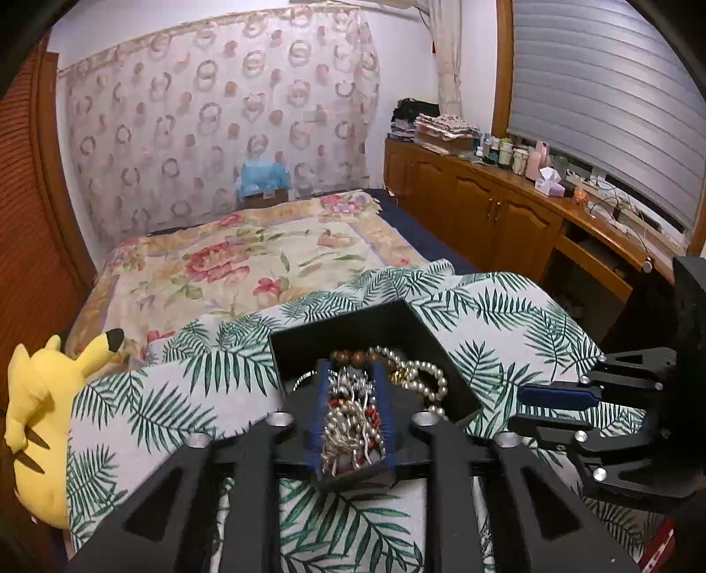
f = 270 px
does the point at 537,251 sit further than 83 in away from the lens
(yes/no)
no
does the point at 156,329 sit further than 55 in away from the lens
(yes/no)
no
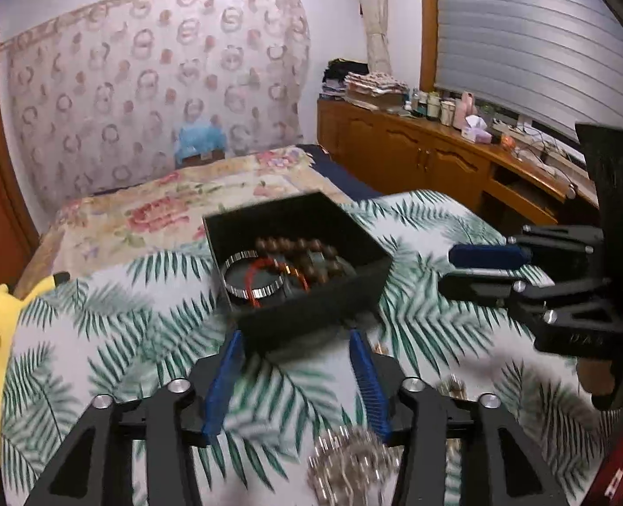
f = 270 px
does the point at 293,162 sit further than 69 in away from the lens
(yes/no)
no
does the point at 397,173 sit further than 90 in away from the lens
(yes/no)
no
